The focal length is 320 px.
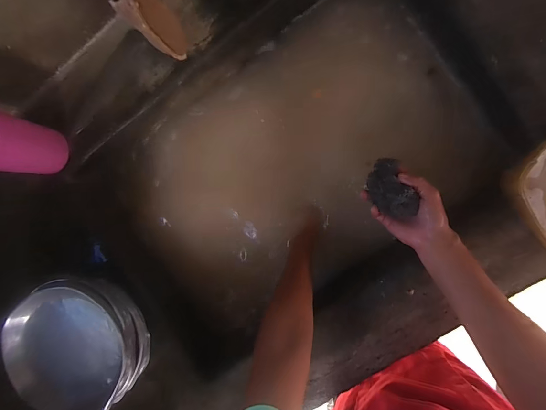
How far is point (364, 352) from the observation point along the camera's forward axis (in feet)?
1.571

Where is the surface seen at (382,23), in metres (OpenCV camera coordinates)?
(0.183, -0.299, 0.538)

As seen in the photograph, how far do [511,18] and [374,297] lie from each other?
43.2cm

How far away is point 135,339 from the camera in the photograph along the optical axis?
479 mm

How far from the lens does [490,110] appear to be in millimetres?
476

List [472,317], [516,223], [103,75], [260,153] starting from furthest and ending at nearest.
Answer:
[260,153], [103,75], [516,223], [472,317]

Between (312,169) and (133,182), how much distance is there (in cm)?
35.8

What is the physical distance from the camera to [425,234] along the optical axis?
16.33 inches

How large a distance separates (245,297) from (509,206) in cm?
44.9

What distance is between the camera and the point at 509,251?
1.456 ft

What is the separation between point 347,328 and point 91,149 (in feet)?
1.705

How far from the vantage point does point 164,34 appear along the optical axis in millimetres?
208

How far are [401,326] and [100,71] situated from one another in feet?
2.032

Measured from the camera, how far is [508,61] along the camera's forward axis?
444 millimetres

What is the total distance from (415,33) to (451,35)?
62 millimetres

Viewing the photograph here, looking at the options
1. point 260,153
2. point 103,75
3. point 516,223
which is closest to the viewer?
point 516,223

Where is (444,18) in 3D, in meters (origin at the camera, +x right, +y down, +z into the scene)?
(0.250, -0.270, 0.472)

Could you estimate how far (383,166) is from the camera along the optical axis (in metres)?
0.454

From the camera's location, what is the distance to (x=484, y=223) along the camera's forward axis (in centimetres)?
47.8

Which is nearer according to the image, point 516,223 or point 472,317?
point 472,317

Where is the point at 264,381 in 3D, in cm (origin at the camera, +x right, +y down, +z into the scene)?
(-0.9, 20.8, 36.1)

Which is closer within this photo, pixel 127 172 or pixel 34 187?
pixel 34 187

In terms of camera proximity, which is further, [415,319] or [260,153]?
[260,153]
